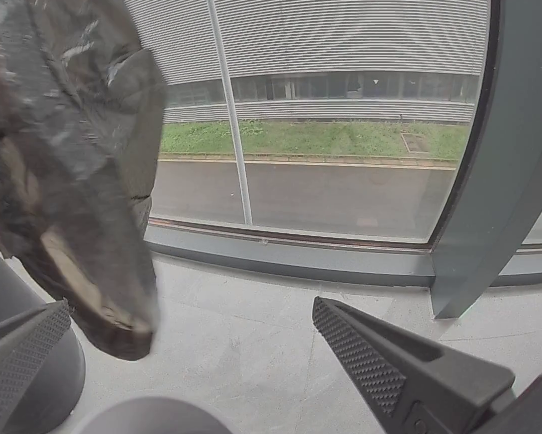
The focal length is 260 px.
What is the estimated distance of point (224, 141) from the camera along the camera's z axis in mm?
526

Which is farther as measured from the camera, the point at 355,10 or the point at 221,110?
the point at 221,110

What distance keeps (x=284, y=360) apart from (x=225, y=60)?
577 millimetres

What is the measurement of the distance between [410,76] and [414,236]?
37.6 centimetres

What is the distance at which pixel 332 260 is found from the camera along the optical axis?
61.7 cm

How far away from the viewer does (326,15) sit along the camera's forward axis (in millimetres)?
336

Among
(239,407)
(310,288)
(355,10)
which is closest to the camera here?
(355,10)

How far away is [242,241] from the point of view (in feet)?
2.16

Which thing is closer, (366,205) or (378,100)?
(378,100)

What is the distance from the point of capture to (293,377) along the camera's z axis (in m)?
0.49

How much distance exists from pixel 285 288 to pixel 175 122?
45.1 cm

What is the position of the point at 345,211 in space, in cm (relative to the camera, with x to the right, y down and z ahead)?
(17.1, -1.0, 61.6)

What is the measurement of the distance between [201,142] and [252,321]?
16.06 inches

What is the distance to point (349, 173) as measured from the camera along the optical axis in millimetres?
543

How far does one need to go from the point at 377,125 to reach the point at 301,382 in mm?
488

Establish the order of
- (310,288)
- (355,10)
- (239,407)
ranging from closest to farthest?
(355,10)
(239,407)
(310,288)

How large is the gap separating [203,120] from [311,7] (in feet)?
0.97

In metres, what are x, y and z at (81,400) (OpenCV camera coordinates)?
(-0.359, 0.419, 0.402)

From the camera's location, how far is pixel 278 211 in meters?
0.65

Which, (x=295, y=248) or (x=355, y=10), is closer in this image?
(x=355, y=10)

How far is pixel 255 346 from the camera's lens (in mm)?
529

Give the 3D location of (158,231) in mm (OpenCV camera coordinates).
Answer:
(-311, 48, 689)

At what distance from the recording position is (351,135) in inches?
18.99
